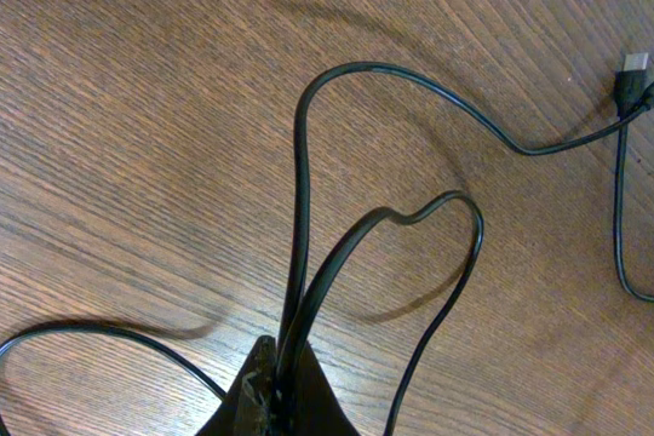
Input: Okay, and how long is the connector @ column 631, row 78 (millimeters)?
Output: 29
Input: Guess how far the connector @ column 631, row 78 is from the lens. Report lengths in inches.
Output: 7.5
